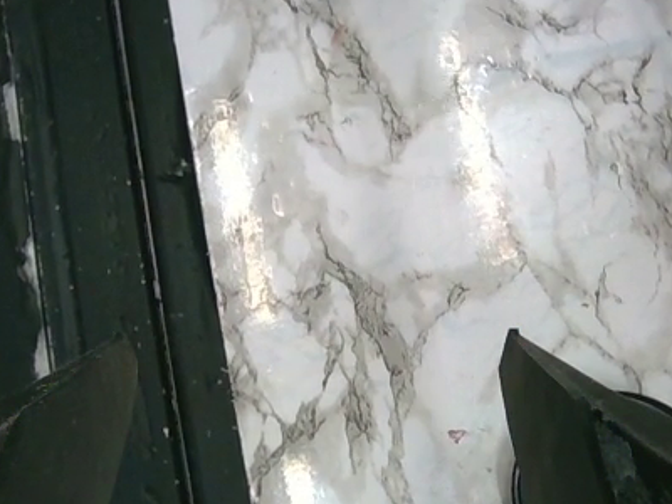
> So how far away from us is the surface at (488,157) in this picture?
34.2 centimeters
> How far is the surface at (341,5) from me, looking through this camera?
36.8 centimeters
> camera to the surface at (51,207) distance pls
37.4 centimeters
> If I'm looking through this camera, how far away is the surface at (516,162)?
33.9 centimeters
> How far from the camera would you say the surface at (288,491) is?
32.9 centimeters
> Distance from the surface at (516,162) to the surface at (333,209)?
9.7 centimeters
> distance from camera to the surface at (333,209)?
35.0 centimeters
> Depth reading at the surface at (4,368)?
35.9 centimeters
